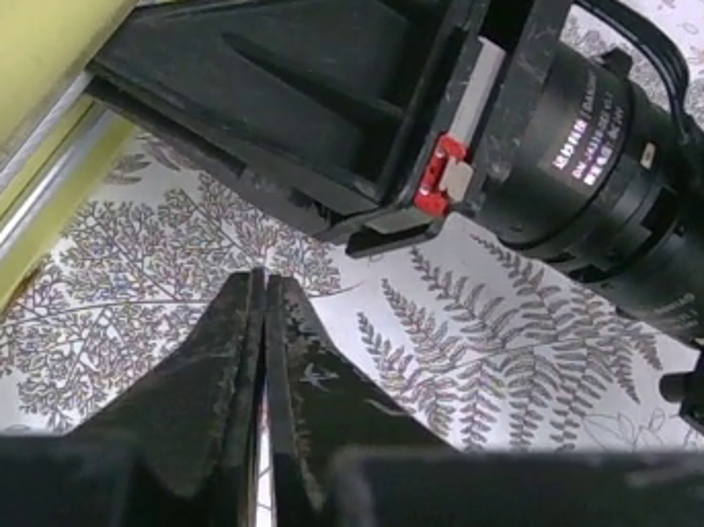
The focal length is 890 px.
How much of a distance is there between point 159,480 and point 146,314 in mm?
292

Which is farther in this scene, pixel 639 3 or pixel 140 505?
pixel 639 3

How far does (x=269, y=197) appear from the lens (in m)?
0.234

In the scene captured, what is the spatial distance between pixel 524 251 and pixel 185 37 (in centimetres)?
11.3

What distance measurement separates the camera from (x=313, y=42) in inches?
8.64

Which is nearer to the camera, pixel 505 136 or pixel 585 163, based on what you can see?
pixel 505 136

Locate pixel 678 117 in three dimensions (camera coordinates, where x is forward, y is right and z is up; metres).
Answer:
(0.251, 0.090, 0.041)

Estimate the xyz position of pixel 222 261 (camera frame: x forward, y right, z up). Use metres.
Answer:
(0.341, -0.051, 0.001)

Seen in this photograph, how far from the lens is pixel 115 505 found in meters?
0.035

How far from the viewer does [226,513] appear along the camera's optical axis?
0.060m

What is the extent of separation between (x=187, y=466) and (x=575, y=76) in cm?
19.0

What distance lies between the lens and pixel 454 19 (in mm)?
222

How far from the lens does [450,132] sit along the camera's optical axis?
0.689ft

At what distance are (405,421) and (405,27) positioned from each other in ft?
0.529

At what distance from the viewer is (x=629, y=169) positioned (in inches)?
9.39

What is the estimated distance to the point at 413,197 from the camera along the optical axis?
0.204 metres

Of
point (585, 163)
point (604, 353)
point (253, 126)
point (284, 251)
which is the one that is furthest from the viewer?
point (604, 353)

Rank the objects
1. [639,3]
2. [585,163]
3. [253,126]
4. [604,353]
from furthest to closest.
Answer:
[639,3] > [604,353] > [585,163] > [253,126]

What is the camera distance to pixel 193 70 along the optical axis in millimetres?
207

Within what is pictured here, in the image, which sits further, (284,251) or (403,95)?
(284,251)

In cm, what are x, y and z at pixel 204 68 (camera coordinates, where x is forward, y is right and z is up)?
(20.8, -3.6, 4.7)

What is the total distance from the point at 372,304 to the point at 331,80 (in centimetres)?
15.5

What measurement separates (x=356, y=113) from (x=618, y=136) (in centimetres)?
7.2
